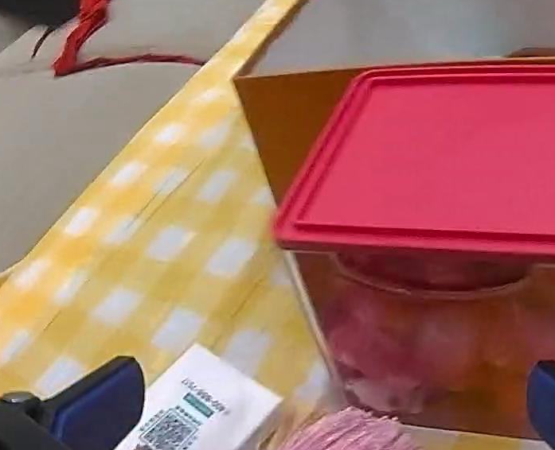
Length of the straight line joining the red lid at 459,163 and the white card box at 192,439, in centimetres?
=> ~17.4 cm
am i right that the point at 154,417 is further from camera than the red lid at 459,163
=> Yes
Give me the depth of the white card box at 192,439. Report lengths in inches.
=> ~10.5 in
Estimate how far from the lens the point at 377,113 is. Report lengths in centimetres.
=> ~24.9 cm
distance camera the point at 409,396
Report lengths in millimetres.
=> ~243 mm
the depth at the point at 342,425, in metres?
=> ~0.255 m
